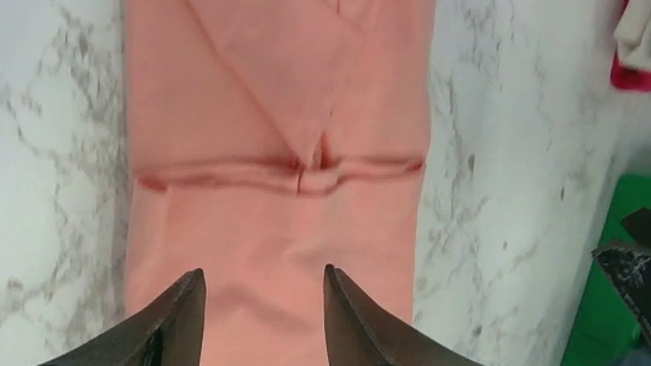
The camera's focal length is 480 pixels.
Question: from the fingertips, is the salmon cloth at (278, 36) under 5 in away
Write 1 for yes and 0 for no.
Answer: 0

